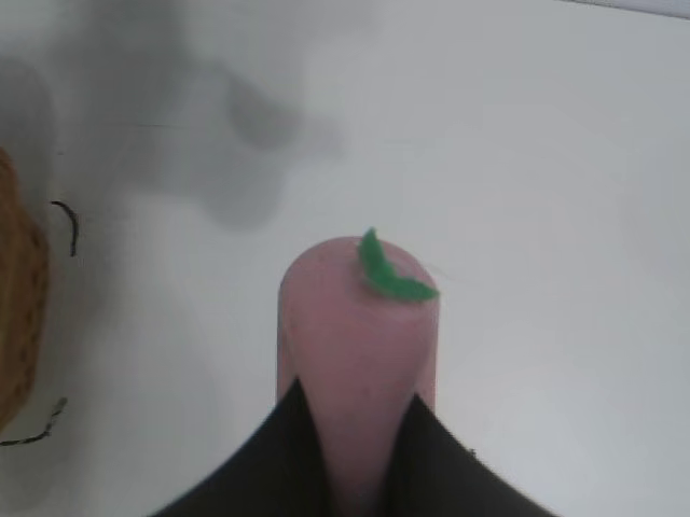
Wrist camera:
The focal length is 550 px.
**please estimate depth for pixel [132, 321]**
33.8 cm.

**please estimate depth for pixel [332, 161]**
35.1 cm.

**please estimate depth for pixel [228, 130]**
35.4 cm.

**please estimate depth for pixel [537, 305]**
33.8 cm.

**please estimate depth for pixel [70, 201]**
34.6 cm.

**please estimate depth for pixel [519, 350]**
33.5 cm.

